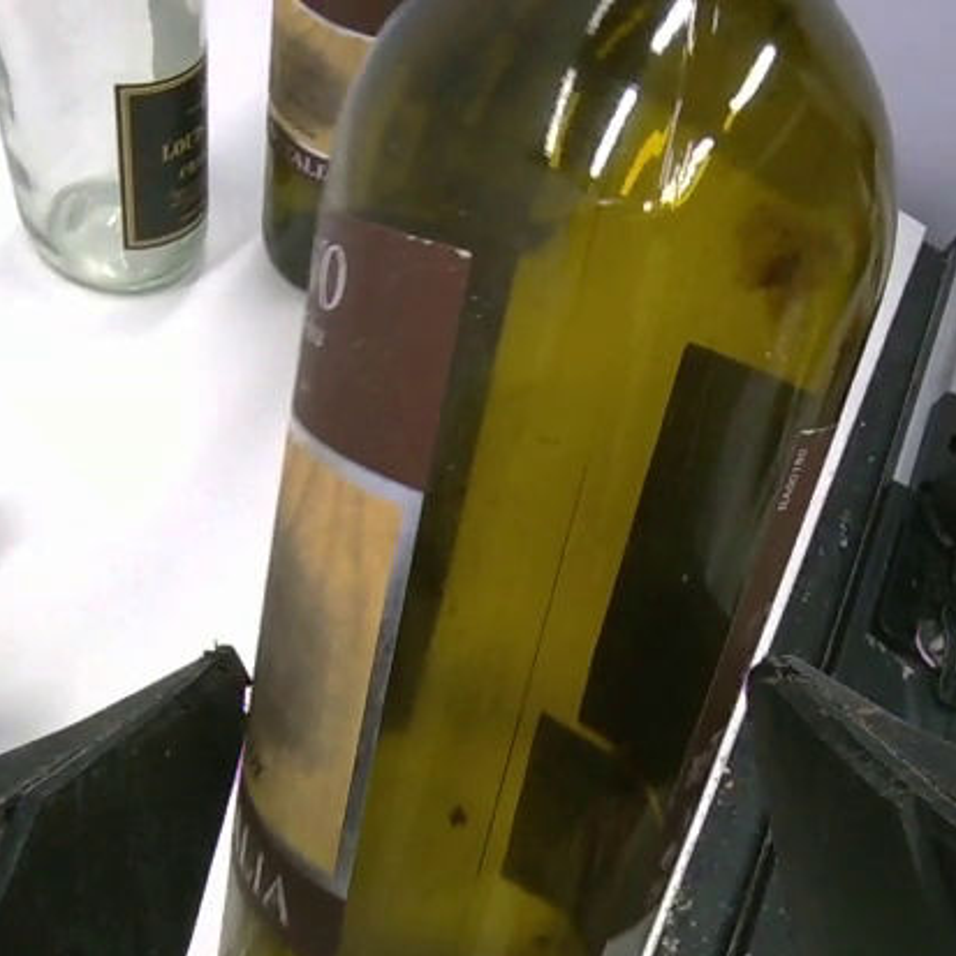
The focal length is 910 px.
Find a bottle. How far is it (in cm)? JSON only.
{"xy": [602, 260], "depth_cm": 9.2}
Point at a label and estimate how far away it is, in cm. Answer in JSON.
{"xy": [158, 114], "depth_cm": 35.3}
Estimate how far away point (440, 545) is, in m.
0.10
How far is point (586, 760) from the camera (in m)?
0.11
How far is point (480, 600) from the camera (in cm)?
10.4
